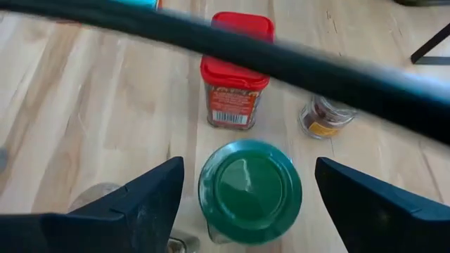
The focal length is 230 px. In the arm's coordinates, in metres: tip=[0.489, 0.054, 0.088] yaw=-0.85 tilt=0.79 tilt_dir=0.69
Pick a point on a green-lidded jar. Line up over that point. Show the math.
Green-lidded jar: at (250, 190)
Going straight down, the gripper lands at: (251, 166)
Error right in the picture: about -0.002 m
Error up in the picture: about -0.013 m
Picture right, in the arm's axes = (cos(yaw), sin(yaw)) = (cos(-0.85), sin(-0.85)) = (0.660, -0.751)
Picture up, in the arm's axes = (-sin(yaw), cos(yaw)) = (0.751, 0.660)
Move = error right * picture right + error up * picture up = -0.002 * (0.660, -0.751) + (-0.013) * (0.751, 0.660) = (-0.011, -0.007) m
New position = tip + move = (0.489, 0.054) + (-0.011, -0.007) = (0.478, 0.047) m
Length of the move = sqrt((-0.011)^2 + (-0.007)^2) = 0.013 m
Lined up already (within 0.02 m)? 0.013 < 0.02, so yes
